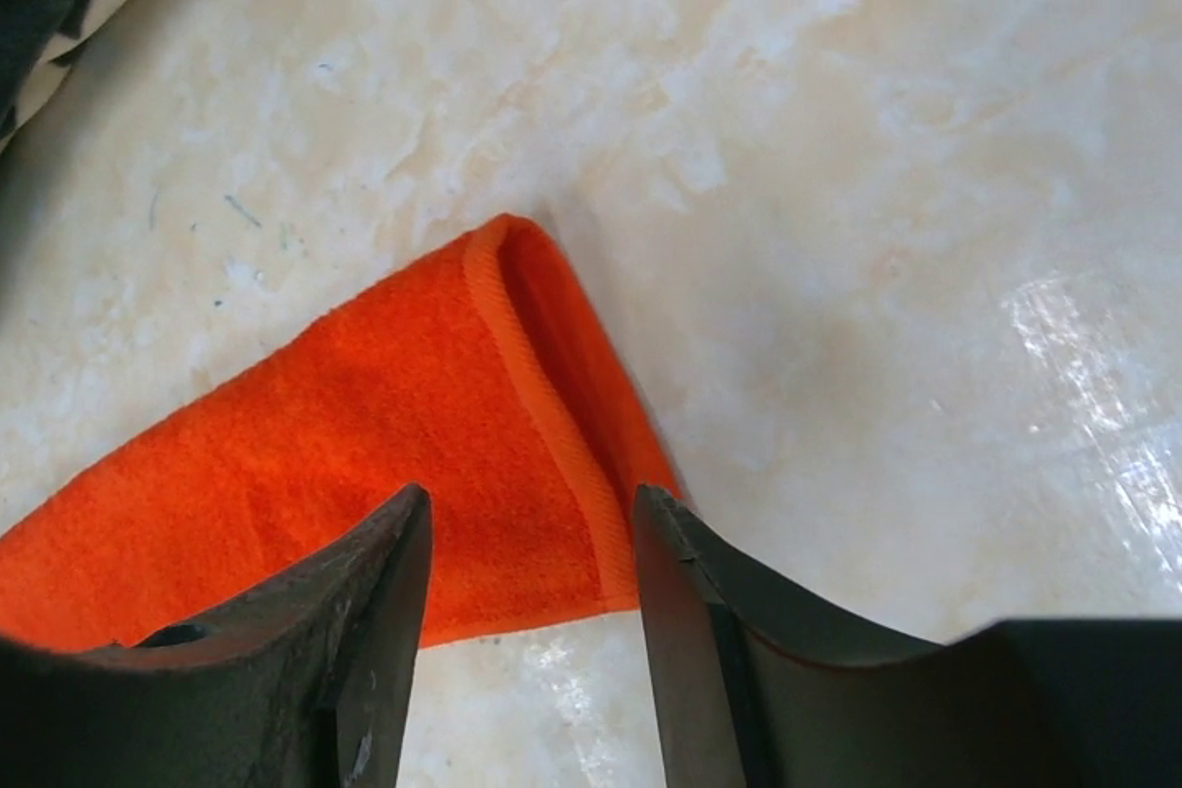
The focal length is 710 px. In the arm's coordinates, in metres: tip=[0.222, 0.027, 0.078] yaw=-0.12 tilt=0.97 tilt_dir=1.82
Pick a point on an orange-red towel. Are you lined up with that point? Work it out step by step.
Orange-red towel: at (449, 385)
Going straight down, the gripper lands at: (647, 469)
Offset right in the picture: about -0.061 m
Offset up in the picture: about 0.024 m
Picture right, in the arm's axes = (cos(yaw), sin(yaw)) = (cos(-0.12), sin(-0.12)) = (0.993, -0.120)
Picture up, in the arm's axes = (-sin(yaw), cos(yaw)) = (0.120, 0.993)
Move = offset right * picture right + offset up * picture up = -0.061 * (0.993, -0.120) + 0.024 * (0.120, 0.993) = (-0.058, 0.031) m
Goal = tip + move = (0.222, 0.027) + (-0.058, 0.031) = (0.164, 0.058) m
Distance to move = sqrt((-0.058)^2 + 0.031^2) = 0.066 m
Lined up (within 0.02 m)? 0.066 >= 0.02, so no
